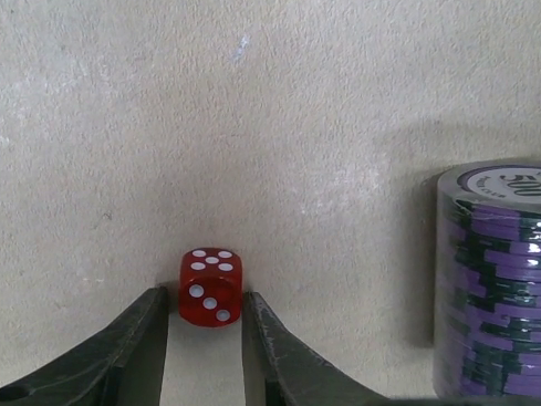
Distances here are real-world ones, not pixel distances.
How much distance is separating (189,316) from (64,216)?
4.7 centimetres

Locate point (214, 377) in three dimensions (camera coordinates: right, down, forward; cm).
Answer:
(-2.0, 6.0, 16.2)

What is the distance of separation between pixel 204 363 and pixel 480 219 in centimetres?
9.8

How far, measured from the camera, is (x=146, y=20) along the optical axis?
119mm

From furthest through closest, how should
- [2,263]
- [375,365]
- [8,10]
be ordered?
[375,365]
[2,263]
[8,10]

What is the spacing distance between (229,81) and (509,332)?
0.09 meters

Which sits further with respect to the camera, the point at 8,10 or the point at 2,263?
the point at 2,263

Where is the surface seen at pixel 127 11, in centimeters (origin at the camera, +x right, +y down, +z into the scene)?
(-3.6, -4.8, 11.8)

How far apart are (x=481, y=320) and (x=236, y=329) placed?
73 mm

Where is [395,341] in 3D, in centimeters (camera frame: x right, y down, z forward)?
(4.2, 4.6, 16.2)

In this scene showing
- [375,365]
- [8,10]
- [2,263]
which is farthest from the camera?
[375,365]

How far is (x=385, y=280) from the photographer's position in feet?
0.50

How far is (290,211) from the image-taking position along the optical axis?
14.2 cm

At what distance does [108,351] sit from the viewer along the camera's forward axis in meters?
0.09

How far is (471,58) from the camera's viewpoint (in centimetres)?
13.1

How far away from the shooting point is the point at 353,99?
13.2 centimetres

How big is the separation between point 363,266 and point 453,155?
0.04 meters

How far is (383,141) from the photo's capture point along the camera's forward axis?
0.449ft

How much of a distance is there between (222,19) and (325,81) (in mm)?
31

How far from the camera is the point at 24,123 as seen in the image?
125 mm

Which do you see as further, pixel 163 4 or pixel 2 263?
pixel 2 263

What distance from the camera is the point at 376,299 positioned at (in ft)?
0.51
